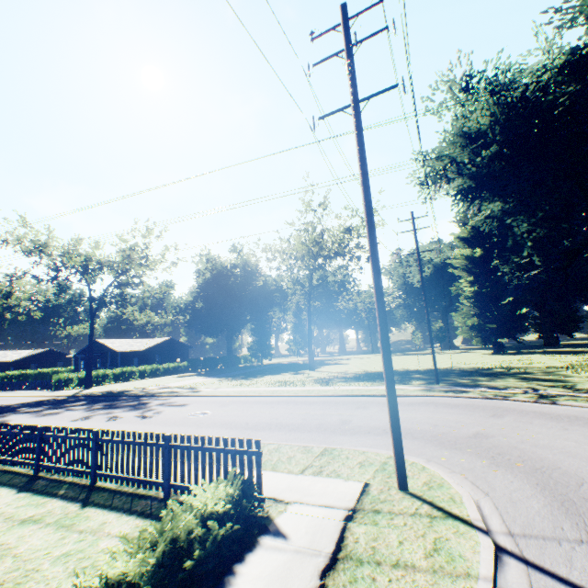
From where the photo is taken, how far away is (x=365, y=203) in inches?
273

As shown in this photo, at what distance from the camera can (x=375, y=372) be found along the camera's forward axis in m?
29.6

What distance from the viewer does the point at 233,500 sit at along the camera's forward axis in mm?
5039

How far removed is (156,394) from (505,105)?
39.6 metres

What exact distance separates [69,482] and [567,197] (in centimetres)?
4679

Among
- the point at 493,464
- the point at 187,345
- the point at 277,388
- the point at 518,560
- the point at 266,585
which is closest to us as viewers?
the point at 266,585

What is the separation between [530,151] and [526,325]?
24.8 meters

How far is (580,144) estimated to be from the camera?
87.2ft

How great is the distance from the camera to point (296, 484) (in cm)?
639

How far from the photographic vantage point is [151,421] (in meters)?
14.3

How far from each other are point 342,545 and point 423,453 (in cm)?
444

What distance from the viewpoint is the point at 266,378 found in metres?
32.0

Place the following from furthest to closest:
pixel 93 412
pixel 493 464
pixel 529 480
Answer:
pixel 93 412
pixel 493 464
pixel 529 480

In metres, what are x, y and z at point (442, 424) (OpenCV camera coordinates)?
(5.22, 4.58, 10.35)

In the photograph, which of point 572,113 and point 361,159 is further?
point 572,113

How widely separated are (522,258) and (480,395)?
3556 cm

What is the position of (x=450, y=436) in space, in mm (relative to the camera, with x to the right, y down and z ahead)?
(4774, 4354, 8961)

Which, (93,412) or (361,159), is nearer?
(361,159)

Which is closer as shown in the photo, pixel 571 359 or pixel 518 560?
pixel 518 560

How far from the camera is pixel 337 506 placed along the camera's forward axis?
213 inches

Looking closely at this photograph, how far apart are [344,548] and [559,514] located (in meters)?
3.71

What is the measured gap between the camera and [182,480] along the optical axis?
641cm

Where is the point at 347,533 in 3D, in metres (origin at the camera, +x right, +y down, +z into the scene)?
(0.84, 3.76, 4.62)
